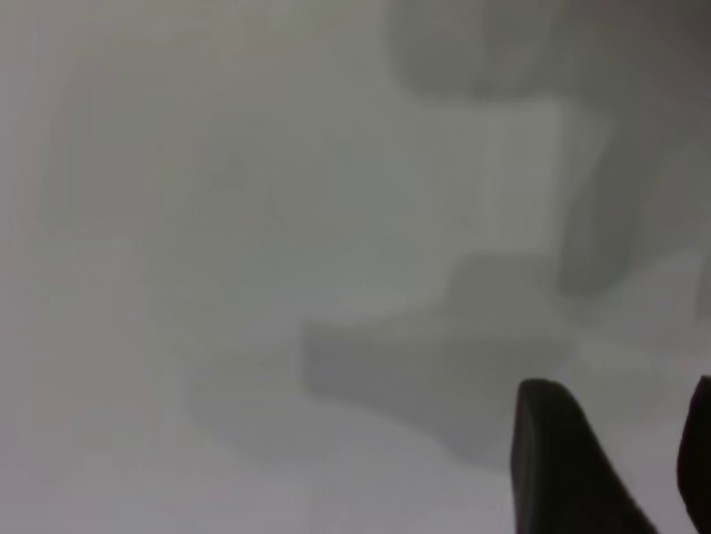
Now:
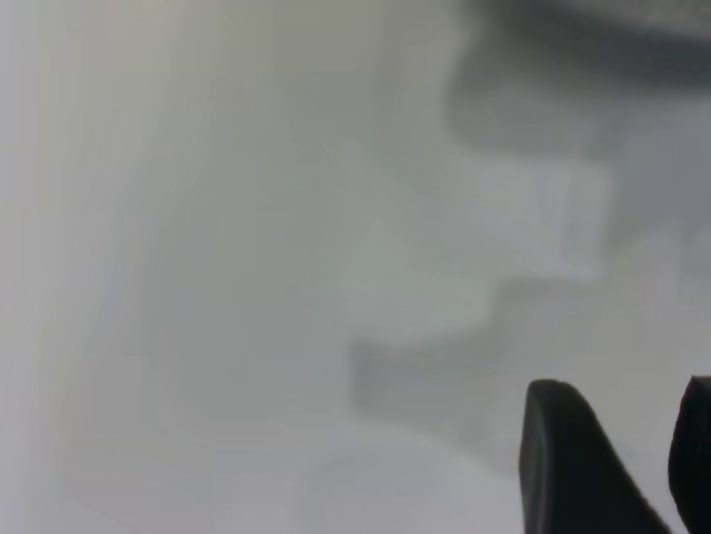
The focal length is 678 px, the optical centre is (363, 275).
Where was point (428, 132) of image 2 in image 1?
out of view
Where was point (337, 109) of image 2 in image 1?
out of view
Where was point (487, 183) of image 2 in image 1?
out of view
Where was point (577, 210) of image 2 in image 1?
out of view
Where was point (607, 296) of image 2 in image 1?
out of view
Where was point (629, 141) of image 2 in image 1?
out of view
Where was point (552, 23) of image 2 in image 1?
out of view
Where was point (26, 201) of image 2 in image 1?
out of view
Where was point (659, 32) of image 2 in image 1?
out of view
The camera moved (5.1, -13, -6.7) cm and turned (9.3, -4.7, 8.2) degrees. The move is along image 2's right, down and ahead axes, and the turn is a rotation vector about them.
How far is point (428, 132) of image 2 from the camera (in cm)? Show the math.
Same point in image 1: out of view, so can't triangulate
Depth by eye ≈ 18.0 cm
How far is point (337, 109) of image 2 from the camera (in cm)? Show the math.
Same point in image 1: out of view, so can't triangulate
Depth by eye ≈ 18.5 cm
